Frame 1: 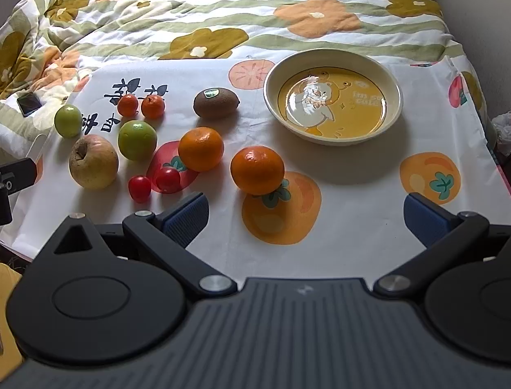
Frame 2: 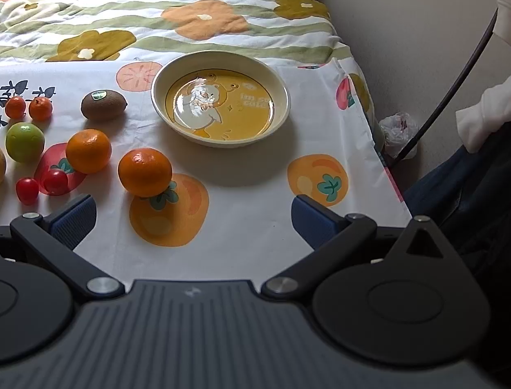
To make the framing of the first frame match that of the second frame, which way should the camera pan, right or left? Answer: Right.
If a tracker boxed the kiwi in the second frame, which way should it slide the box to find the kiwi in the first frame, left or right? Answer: Right.
